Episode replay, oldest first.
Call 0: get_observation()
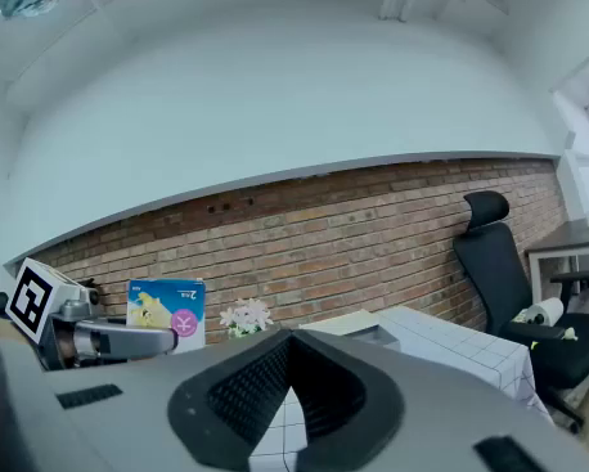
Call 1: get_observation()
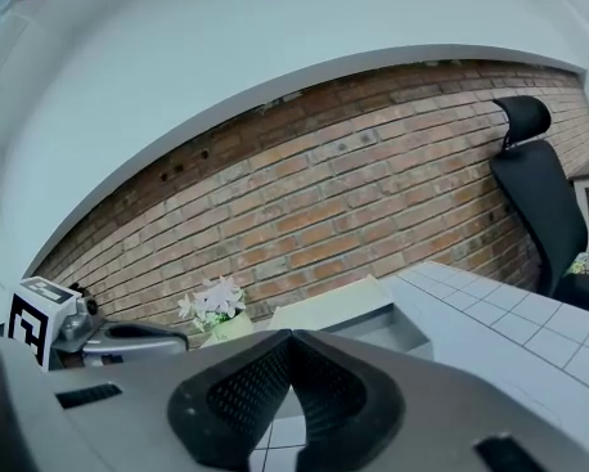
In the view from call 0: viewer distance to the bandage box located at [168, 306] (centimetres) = 18.0
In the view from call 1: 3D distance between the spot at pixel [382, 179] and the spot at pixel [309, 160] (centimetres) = 24.9
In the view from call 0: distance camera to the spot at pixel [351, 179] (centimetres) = 93.0
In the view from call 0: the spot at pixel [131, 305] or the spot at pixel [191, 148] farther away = spot at pixel [191, 148]
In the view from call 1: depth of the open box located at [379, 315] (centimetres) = 34.0
